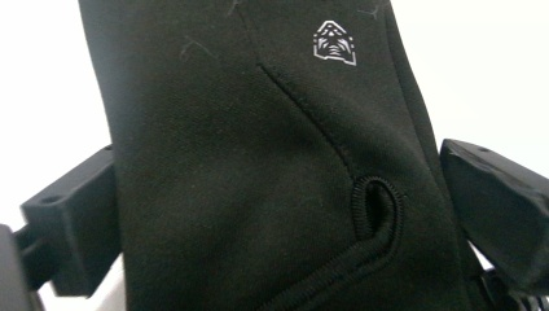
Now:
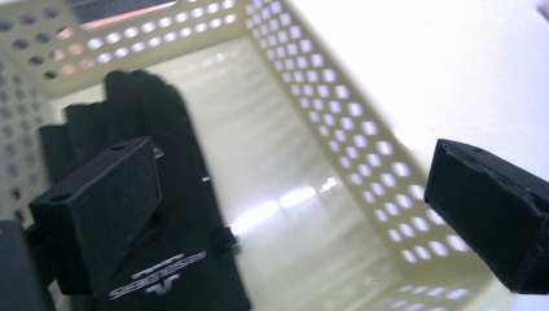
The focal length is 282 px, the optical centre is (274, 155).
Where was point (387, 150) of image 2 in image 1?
out of view
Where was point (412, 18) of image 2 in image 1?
out of view
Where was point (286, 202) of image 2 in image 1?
out of view
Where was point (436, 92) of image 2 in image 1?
out of view
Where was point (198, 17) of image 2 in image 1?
out of view
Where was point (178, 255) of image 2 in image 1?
out of view
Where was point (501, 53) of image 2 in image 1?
out of view
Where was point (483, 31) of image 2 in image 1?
out of view
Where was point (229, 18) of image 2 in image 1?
out of view
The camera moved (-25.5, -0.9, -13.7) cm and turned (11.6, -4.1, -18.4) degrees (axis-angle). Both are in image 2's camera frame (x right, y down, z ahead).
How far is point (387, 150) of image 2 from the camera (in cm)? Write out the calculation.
Match in image 1: out of view, so can't triangulate
Depth by eye ≈ 16.1 cm
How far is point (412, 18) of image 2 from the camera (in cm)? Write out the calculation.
Match in image 1: out of view, so can't triangulate
Depth by eye ≈ 32.3 cm
